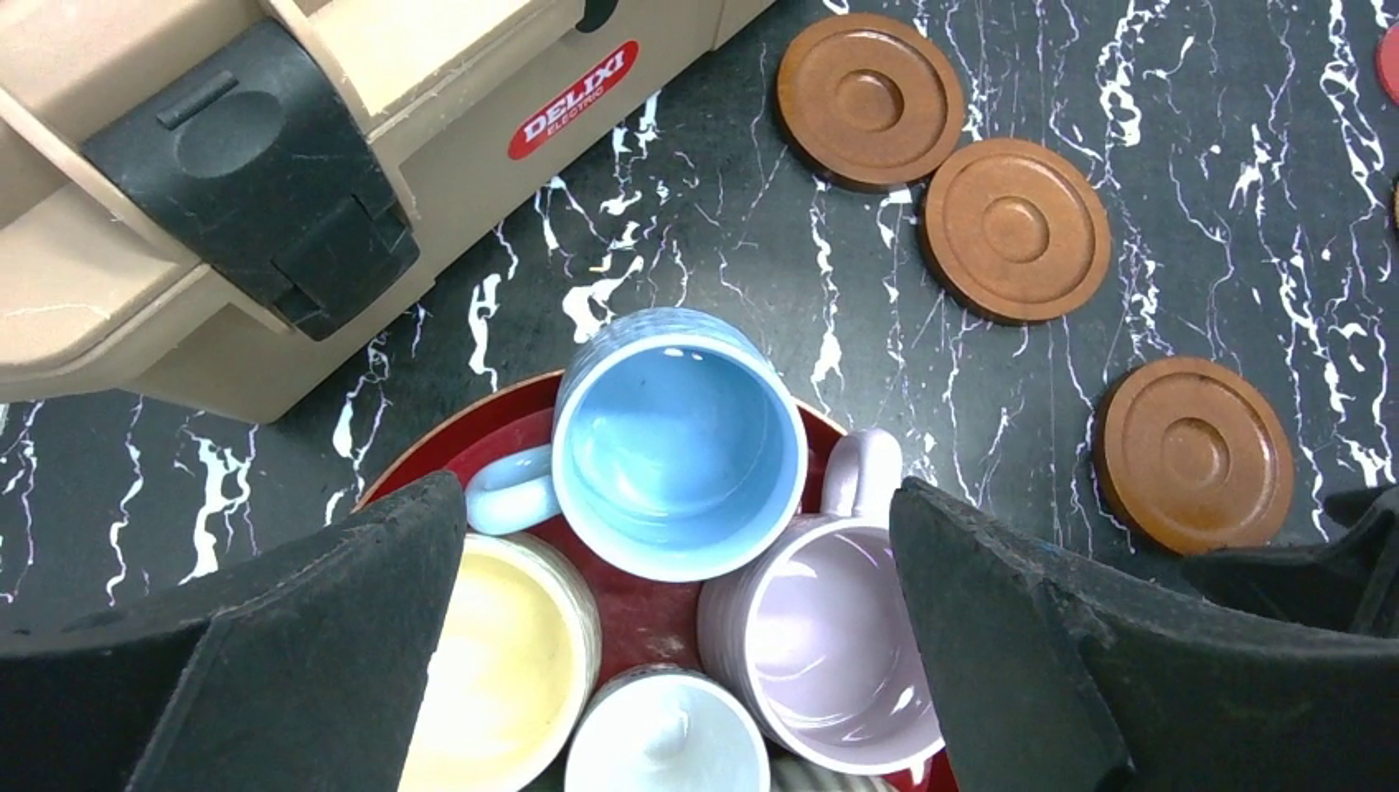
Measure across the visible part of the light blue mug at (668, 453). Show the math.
Actual size ≈ 9.2 cm
Opposite edges: (590, 548), (756, 349)
Apparent size = sqrt((756 - 590)^2 + (548 - 349)^2) = 259 px
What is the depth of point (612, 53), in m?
0.305
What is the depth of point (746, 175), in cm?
39.2
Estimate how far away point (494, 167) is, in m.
0.299
